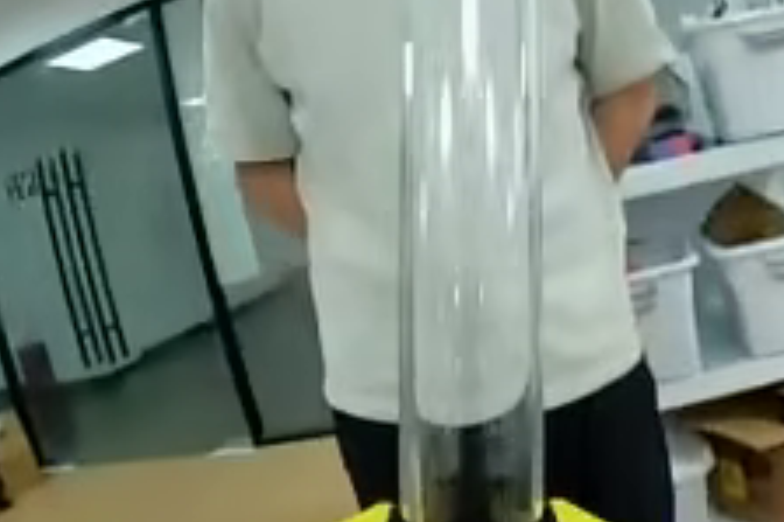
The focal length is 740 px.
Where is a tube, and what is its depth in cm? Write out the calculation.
Position in the image: (467, 36)
Edges: (404, 394), (540, 394)
Size in the image = 540 − 404 = 136 px
Physical size ≈ 2.0 cm
Depth = focal length × physical size / size in the image = 740 × 2.0 / 136 = 10.9 cm
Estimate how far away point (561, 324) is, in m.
0.73
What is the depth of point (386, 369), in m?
0.72
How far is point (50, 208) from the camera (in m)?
3.49
